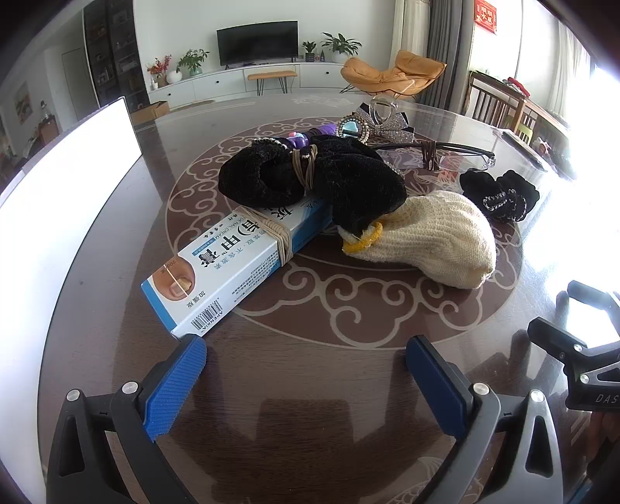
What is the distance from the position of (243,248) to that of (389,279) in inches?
3.45

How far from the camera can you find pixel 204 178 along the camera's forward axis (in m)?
0.212

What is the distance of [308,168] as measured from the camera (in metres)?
0.119

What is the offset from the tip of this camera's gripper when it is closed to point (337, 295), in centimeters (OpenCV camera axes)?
(1.9, -2.0, 0.4)

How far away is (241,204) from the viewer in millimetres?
135

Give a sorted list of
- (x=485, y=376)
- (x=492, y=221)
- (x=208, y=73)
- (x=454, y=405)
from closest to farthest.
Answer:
(x=454, y=405) < (x=485, y=376) < (x=492, y=221) < (x=208, y=73)

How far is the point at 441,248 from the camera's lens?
0.381 feet

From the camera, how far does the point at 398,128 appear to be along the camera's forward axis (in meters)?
0.240

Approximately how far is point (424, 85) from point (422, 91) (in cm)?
56.4

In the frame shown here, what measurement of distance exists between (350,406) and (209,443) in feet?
0.234

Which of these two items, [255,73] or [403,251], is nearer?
[403,251]

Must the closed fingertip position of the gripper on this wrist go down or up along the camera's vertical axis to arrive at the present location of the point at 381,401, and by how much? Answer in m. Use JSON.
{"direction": "down", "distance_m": 0.029}

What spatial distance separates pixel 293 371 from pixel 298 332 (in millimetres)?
21

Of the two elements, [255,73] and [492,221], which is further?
[255,73]

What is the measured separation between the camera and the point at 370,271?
0.474 ft

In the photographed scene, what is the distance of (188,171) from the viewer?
22.4 centimetres

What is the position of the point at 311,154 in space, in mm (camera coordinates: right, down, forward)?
(4, -63, 119)

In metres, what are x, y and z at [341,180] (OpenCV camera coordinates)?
(0.018, -0.045, 0.113)

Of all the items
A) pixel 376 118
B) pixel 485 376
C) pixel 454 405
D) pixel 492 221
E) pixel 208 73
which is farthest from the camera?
pixel 208 73

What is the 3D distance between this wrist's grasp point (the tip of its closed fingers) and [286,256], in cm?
4.5

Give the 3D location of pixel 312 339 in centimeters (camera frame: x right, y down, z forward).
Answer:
(0.4, 3.6, 12.0)

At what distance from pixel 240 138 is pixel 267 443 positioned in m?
0.313

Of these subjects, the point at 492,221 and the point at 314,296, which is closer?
the point at 314,296

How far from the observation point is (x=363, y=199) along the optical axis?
115 mm

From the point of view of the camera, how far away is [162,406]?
0.213 feet

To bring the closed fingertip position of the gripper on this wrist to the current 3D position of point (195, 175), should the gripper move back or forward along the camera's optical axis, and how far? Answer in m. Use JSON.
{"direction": "forward", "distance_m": 0.087}

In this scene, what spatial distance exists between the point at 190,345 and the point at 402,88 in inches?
78.01
